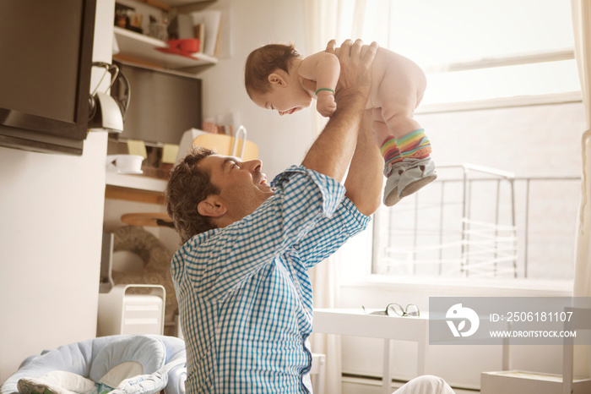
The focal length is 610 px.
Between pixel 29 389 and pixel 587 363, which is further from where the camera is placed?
pixel 587 363

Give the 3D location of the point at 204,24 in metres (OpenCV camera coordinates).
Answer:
(-0.60, -1.14, 4.05)

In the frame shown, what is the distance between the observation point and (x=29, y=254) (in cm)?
228

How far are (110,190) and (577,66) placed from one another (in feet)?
8.96

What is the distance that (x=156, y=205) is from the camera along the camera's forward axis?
4.10 m

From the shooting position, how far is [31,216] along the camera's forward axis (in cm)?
228

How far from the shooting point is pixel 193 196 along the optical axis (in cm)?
135

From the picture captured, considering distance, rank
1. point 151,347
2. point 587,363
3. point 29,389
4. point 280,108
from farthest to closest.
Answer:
point 587,363, point 151,347, point 29,389, point 280,108

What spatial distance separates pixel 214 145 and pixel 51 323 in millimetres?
1323

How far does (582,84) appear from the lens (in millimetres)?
2760

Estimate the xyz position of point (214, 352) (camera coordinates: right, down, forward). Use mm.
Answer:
(-145, 277, 1086)

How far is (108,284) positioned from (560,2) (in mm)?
2610

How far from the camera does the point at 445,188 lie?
3449mm

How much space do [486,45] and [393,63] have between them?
224 cm

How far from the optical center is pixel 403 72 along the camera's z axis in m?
1.23

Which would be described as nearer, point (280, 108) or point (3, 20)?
point (280, 108)

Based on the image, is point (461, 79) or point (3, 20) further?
point (461, 79)

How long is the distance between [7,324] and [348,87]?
169 centimetres

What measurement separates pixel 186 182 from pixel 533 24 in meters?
2.43

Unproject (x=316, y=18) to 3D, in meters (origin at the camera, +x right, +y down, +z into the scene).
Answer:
(0.12, -1.01, 3.46)

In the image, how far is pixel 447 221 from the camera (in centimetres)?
346

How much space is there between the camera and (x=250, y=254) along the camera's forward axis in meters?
1.03

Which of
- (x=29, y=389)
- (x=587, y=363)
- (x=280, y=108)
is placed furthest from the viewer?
(x=587, y=363)
